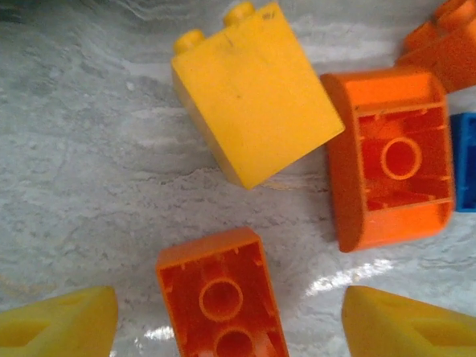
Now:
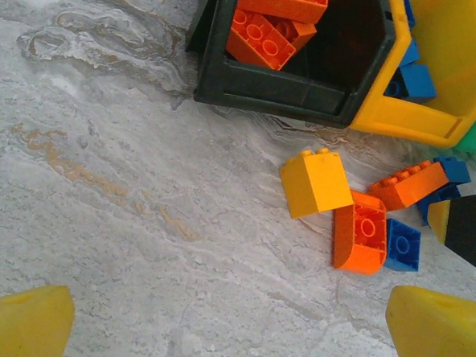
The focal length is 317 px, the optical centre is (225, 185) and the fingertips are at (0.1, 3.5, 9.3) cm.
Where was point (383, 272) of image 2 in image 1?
[457, 216]
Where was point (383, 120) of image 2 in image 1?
out of view
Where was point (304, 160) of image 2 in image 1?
[175, 67]
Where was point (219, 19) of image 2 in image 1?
out of view
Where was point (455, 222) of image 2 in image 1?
out of view
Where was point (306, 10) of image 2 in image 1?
out of view
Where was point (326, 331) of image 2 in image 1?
[343, 353]
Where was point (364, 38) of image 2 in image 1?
out of view
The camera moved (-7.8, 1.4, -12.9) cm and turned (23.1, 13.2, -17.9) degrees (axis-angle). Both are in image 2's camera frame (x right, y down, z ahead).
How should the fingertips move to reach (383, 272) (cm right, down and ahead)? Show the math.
In image 1: (457, 216)
Lens distortion: small
Corrected for the turn = (457, 216) rotated by (-23.1, -13.2, 17.9) degrees = (347, 408)
Disparity in y = 408 - 272 = 136 px
Pixels from centre = 408 - 185 = 223 px
Depth = (focal length * move down - pixels from centre * move ahead) / disparity = (317 * 1.4 - 223 * (-12.9)) / 136 = (443.8 - (-2876.7)) / 136 = 3320.5 / 136 = 24.4 cm
Right of the camera ~ 12.4 cm
Down from the camera ~ 6.8 cm
From the fingertips = (right, down, depth) - fingertips = (12.4, 6.8, 24.4) - (0.1, 3.5, 9.3) = (12.3, 3.3, 15.1) cm
Between the fingers? no
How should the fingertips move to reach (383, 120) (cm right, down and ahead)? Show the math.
In image 1: out of view, so can't triangulate
Depth by eye ~ 23.8 cm
Right of the camera ~ 12.0 cm
Down from the camera ~ -5.0 cm
From the fingertips = (right, down, depth) - fingertips = (12.0, -5.0, 23.8) - (0.1, 3.5, 9.3) = (11.9, -8.5, 14.5) cm
Between the fingers? no
